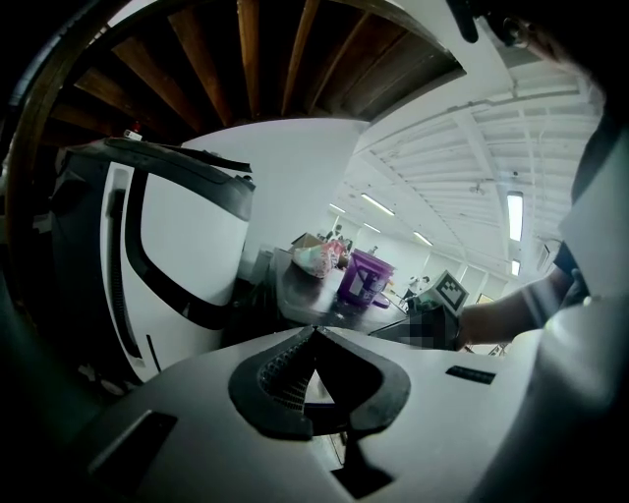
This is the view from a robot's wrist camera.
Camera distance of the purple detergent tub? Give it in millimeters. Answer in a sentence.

Relative to the camera, the purple detergent tub sits at a depth of 465 mm.

